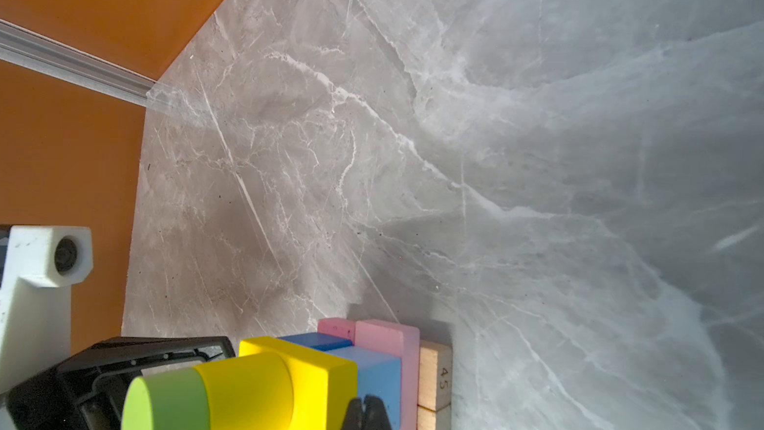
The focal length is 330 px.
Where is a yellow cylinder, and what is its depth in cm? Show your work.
Pixel: (250, 393)
Edge pixels: (209, 413), (293, 406)
Size in pixels = √((293 - 209)² + (413 - 406)²) = 84 px
True size ≈ 2.9 cm
Distance = focal length × true size / size in pixels = 330 × 2.9 / 84 = 11.4 cm
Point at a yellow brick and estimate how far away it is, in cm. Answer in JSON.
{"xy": [322, 373], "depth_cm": 11.2}
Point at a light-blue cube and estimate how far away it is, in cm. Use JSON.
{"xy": [381, 367], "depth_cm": 13.3}
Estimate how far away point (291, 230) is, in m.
0.262
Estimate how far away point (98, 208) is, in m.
0.598
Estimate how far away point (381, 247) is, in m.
0.197
